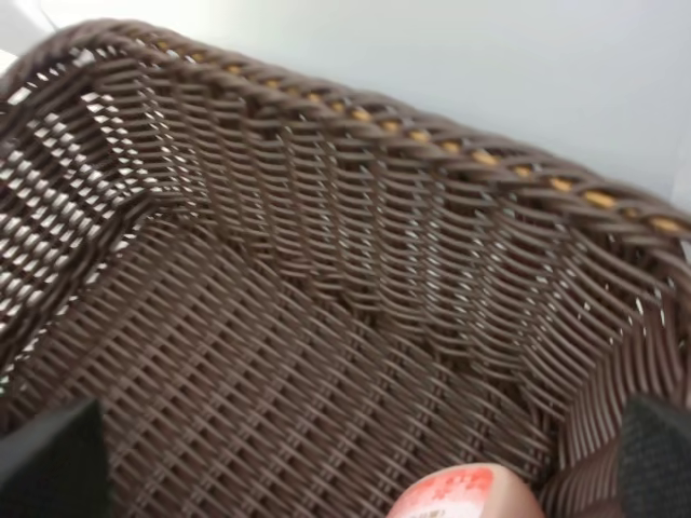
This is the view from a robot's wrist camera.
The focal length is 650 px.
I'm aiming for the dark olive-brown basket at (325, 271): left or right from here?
Left.
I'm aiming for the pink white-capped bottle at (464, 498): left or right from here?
Right.
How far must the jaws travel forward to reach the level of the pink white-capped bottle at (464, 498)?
About 2.1in.
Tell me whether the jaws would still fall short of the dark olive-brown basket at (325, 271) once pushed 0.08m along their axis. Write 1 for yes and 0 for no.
1
